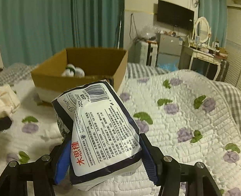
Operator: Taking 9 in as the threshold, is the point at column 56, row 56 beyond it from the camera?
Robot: yes
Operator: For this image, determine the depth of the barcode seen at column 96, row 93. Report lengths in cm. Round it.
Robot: About 14 cm.
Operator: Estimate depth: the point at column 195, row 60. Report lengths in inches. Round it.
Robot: 72 in.
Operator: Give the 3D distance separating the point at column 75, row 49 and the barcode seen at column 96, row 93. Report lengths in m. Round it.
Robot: Close to 0.30 m.
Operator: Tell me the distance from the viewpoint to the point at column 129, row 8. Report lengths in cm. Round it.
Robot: The point at column 129, row 8 sits about 159 cm away.
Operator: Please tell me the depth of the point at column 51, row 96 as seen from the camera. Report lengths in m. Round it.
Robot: Close to 0.26 m.
